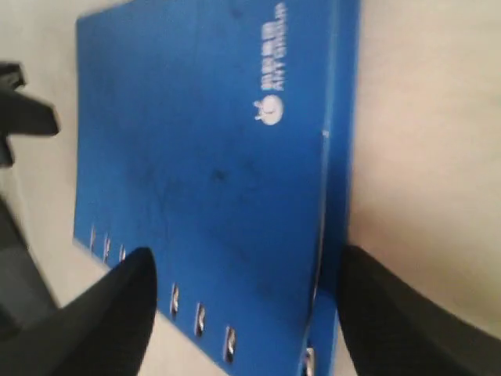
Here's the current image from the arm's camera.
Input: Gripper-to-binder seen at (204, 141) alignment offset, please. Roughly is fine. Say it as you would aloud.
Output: Two centimetres left, three centimetres up.
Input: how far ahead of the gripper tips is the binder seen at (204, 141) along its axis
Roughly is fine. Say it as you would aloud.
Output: Four centimetres.
